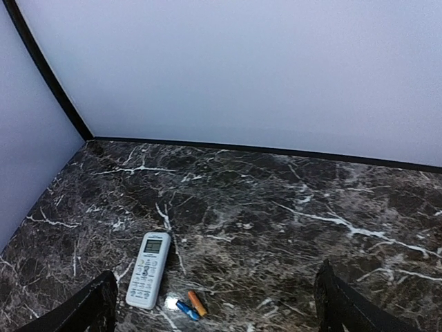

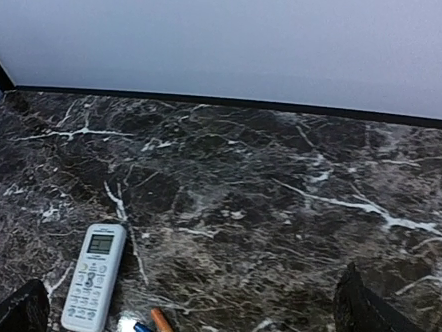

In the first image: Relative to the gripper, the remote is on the left.
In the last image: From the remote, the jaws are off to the right as seen in the photo.
